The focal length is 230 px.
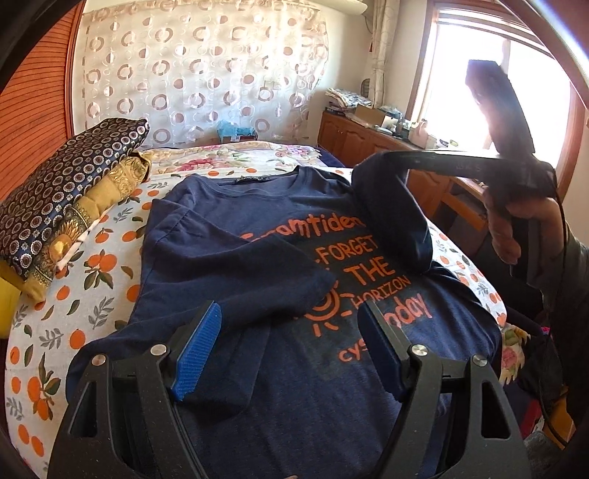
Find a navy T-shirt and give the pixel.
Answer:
(258, 236)

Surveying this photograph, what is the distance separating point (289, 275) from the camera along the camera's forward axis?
0.20 metres

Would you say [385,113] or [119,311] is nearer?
[119,311]

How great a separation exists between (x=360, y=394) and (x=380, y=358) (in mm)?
87

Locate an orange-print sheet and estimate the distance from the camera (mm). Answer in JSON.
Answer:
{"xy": [92, 265], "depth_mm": 179}

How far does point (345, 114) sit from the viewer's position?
1723 mm

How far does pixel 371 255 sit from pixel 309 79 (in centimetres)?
206.6

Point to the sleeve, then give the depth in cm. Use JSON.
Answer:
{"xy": [398, 217], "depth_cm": 25.2}

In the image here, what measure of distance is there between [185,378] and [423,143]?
186.9 centimetres

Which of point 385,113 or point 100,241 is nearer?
point 100,241

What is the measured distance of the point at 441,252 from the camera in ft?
1.05

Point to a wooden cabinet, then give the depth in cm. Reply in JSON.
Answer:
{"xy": [368, 144], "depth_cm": 155.6}

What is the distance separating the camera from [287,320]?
18.2 cm

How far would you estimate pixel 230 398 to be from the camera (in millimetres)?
121

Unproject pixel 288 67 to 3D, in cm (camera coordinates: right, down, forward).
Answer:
(0.1, -156.9, 152.1)

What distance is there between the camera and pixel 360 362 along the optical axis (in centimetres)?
15.9

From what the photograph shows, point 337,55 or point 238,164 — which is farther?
point 337,55

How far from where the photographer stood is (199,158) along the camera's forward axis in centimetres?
107.1

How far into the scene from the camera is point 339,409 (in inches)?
5.04

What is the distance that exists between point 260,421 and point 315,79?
2285mm

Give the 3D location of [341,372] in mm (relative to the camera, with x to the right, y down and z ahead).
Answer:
(40, 93, 152)
